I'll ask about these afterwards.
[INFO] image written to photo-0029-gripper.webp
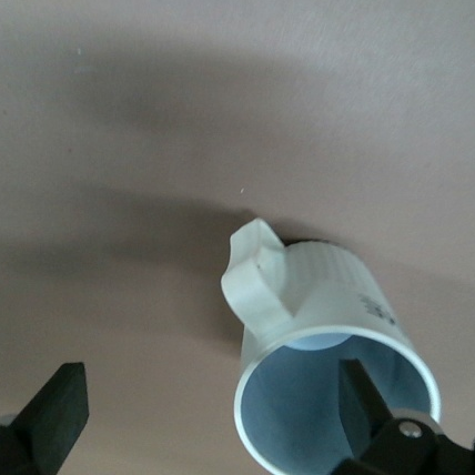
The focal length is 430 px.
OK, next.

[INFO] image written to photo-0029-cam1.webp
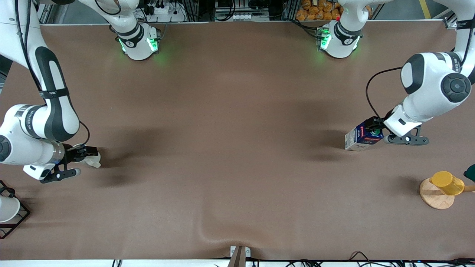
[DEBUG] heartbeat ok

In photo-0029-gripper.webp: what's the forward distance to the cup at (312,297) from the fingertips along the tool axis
I'd say 24 millimeters.

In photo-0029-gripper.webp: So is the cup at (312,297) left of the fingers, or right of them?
Pretty sure it's right.

